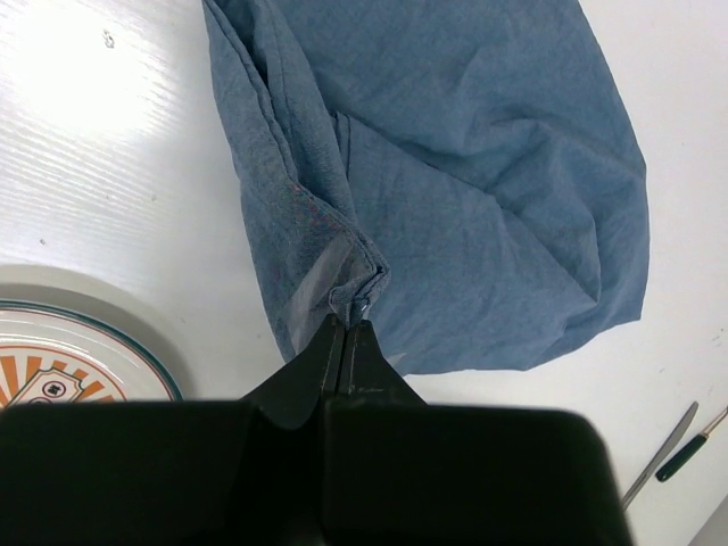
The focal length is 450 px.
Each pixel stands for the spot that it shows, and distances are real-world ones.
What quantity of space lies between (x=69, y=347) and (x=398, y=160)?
0.24 meters

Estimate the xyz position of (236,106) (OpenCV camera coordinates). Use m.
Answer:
(-0.071, -0.095, 0.246)

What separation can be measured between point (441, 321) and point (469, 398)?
116mm

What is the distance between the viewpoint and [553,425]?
0.110 ft

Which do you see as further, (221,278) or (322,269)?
(221,278)

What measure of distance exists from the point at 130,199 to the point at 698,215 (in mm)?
482

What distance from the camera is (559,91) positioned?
0.32m

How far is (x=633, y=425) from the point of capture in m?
0.53

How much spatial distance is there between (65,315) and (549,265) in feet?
1.09

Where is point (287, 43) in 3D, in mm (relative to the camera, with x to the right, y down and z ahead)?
(-43, -131, 248)

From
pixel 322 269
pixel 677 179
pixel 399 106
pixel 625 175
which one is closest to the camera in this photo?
pixel 322 269

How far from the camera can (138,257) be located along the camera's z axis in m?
0.27

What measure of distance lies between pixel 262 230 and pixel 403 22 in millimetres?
153

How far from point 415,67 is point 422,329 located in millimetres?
179

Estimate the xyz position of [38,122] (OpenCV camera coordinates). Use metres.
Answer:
(-0.168, -0.080, 0.228)

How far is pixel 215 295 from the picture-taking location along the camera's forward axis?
0.30 m

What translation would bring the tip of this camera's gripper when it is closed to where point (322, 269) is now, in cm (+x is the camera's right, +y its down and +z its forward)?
(-1.1, -2.0, 3.3)

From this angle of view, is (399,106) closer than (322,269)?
No

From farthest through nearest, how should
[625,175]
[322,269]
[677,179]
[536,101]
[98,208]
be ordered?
[677,179] > [625,175] > [536,101] > [98,208] > [322,269]

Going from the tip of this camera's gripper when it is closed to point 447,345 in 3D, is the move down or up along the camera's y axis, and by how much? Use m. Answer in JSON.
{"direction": "down", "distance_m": 0.037}

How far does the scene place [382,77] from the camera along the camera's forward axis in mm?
278

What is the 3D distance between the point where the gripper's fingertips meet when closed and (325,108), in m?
0.17

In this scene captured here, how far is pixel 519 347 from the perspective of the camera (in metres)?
0.38

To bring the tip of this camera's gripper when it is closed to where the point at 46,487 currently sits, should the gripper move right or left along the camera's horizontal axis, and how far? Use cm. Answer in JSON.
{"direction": "left", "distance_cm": 1.6}

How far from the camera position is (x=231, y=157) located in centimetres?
26.6

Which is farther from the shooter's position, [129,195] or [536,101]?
[536,101]

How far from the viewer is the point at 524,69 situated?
0.30m
